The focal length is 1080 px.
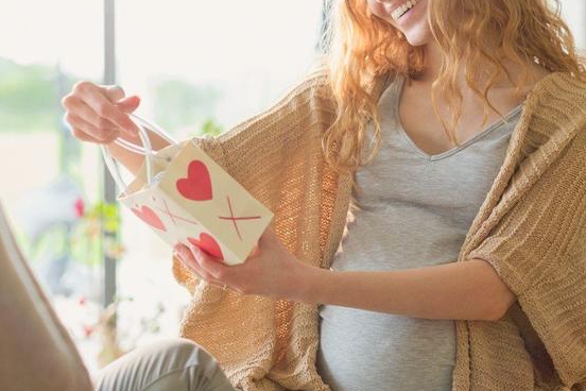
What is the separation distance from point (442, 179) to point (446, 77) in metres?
0.18

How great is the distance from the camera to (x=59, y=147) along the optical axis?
3.56 m

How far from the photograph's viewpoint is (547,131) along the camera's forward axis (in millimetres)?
1779

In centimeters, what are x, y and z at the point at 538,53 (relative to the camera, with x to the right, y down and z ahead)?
(44, -25, 192)

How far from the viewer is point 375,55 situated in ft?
6.58

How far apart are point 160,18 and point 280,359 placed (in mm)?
2014

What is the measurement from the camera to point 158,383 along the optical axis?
1.44 m

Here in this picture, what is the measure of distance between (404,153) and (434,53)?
0.75 feet

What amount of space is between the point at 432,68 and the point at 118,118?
617 millimetres

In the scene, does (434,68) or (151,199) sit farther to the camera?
(434,68)

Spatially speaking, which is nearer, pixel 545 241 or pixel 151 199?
pixel 151 199

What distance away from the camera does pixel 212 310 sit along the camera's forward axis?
6.28 feet

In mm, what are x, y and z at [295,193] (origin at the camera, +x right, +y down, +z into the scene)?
(5, -3, 1939)

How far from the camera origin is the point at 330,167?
6.24 ft

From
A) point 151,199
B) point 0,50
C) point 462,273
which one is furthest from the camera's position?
point 0,50

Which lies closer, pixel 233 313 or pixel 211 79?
pixel 233 313

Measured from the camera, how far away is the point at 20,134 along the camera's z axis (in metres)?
3.50

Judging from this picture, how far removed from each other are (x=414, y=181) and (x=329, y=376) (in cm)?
35

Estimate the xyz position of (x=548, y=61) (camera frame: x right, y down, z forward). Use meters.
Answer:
(0.46, -0.24, 1.92)

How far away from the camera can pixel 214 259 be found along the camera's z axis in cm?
153

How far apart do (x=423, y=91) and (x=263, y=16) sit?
2116mm

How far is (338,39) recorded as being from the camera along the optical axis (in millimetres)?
2026

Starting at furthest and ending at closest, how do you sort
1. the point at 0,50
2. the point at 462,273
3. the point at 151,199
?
the point at 0,50 > the point at 462,273 > the point at 151,199
